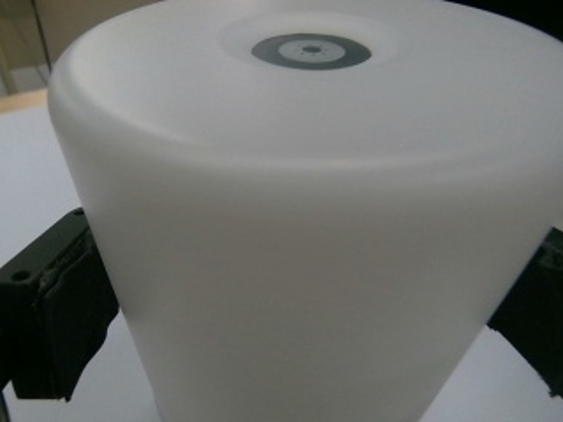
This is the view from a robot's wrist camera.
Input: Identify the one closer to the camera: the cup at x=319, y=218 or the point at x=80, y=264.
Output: In the comparison between the cup at x=319, y=218 and the point at x=80, y=264, the closer to the camera is the cup at x=319, y=218.
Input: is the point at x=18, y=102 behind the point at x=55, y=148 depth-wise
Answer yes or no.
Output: Yes.
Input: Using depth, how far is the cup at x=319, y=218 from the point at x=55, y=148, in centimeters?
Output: The point at x=55, y=148 lies at a distance from the cup at x=319, y=218 of about 31 cm.
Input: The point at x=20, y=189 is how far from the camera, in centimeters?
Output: Along the camera's viewing axis, the point at x=20, y=189 is 25 cm out.
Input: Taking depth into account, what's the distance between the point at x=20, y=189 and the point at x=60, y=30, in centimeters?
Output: The straight-line distance between the point at x=20, y=189 and the point at x=60, y=30 is 140 cm.
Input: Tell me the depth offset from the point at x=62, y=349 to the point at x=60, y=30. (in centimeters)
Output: Relative to the point at x=62, y=349, the point at x=60, y=30 is further back by 125 cm.
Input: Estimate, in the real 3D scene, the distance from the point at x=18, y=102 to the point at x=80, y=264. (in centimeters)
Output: The 3D distance between the point at x=18, y=102 and the point at x=80, y=264 comes to 40 cm.
